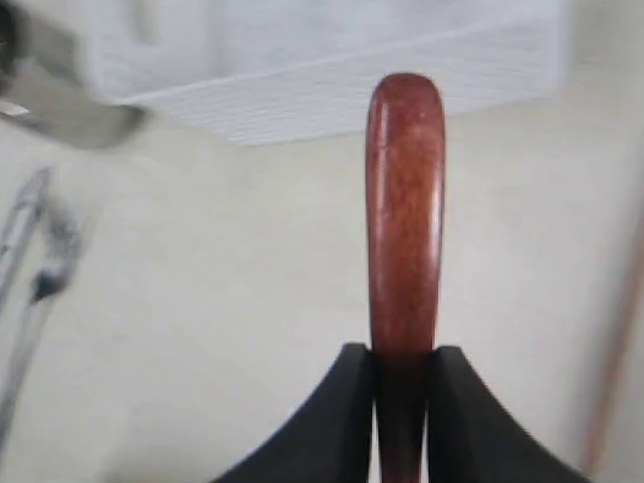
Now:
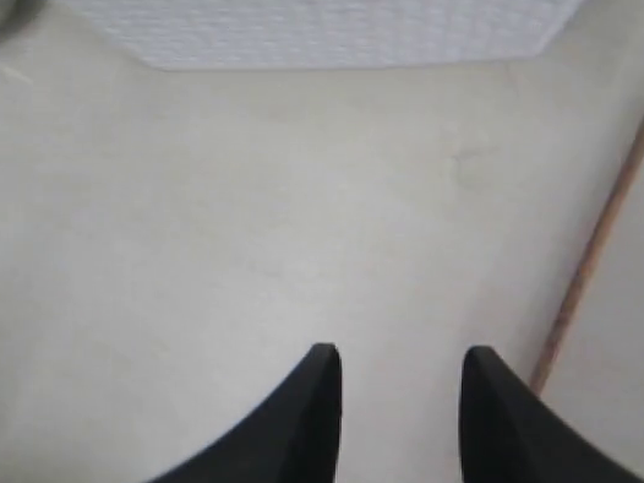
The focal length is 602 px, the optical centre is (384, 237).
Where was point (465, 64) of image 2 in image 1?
[490, 109]
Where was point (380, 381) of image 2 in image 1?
hidden
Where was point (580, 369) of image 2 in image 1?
[617, 382]
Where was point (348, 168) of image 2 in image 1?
hidden
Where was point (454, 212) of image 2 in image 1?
[488, 242]
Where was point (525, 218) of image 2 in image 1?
[554, 243]
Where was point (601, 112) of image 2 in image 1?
[620, 138]
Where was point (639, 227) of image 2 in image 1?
out of view
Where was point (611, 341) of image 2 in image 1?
out of view
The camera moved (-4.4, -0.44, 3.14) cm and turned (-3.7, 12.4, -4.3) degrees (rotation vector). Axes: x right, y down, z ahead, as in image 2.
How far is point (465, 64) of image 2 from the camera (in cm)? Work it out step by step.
Match in image 1: (490, 109)
Lens distortion: small
With the camera's turn undone = (490, 109) rotated by (3.7, -12.4, 4.3) degrees = (370, 74)
Disparity in x = 370 - 465 = -95 px
Pixels from centre = 370 - 384 = -14 px
Depth = (focal length * move right - pixels from centre * move ahead) / disparity = (602 * (-4.4) - (-14) * 3.14) / (-95) = (-2648.8 - (-43.96)) / (-95) = -2604.84 / (-95) = 27.4 cm
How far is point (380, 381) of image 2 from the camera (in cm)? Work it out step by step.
Match in image 1: hidden, so can't triangulate
Depth by eye ≈ 25.6 cm
